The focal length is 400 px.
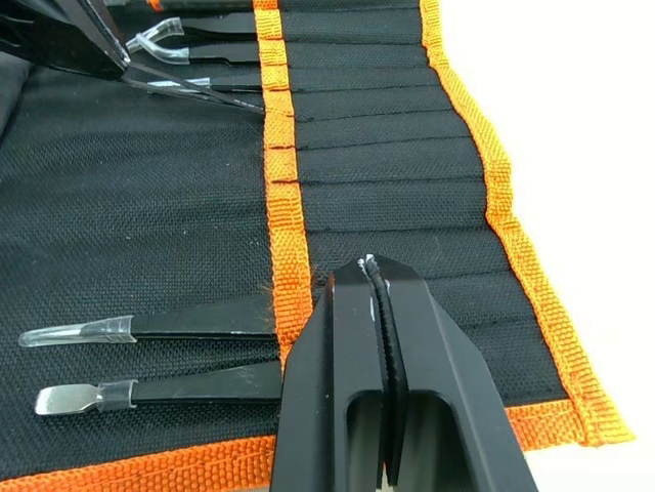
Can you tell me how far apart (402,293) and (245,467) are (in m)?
0.050

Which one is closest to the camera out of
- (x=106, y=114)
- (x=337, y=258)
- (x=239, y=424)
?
(x=239, y=424)

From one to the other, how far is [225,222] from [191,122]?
1.78 inches

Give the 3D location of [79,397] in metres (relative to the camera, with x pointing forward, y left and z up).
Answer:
(0.091, 0.056, -0.035)

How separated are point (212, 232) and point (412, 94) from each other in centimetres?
9.5

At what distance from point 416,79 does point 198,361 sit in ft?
0.439

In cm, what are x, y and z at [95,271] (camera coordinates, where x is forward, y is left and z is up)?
(10.9, 6.2, -0.7)

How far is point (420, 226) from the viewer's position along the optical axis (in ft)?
0.390

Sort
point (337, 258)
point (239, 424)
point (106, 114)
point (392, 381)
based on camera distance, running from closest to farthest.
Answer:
point (392, 381)
point (239, 424)
point (337, 258)
point (106, 114)

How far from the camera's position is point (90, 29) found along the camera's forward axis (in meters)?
0.120

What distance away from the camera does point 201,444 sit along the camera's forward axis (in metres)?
0.088

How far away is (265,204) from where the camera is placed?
0.393ft

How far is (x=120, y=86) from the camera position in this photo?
147mm

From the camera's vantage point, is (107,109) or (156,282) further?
(107,109)

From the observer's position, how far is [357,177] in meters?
0.127

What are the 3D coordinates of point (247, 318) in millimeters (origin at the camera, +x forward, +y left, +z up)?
(101, 20, -19)

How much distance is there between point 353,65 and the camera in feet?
0.540

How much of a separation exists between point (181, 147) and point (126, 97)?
3.4cm

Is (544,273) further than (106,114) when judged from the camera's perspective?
No

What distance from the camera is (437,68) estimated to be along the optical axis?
0.165 m

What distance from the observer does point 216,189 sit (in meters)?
0.122
